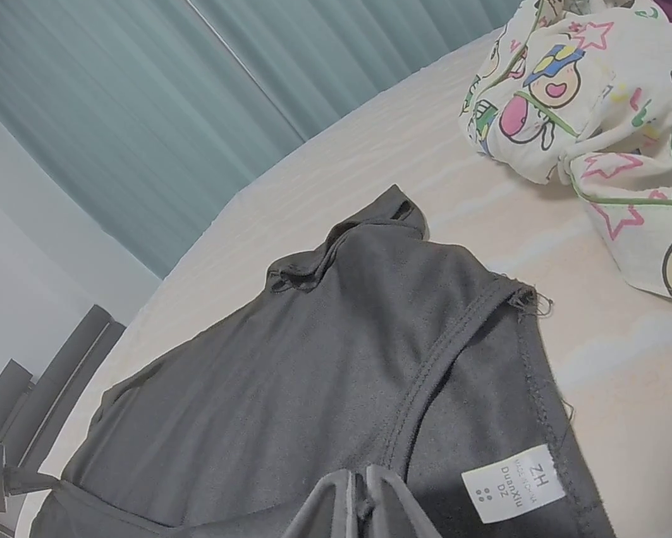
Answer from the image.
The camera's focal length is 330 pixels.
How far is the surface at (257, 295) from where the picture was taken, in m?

0.363

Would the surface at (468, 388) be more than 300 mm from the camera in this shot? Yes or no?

no

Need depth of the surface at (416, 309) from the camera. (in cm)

16.2

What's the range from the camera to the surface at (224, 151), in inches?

67.8

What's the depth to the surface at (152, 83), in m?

1.517

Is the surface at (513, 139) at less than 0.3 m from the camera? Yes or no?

yes

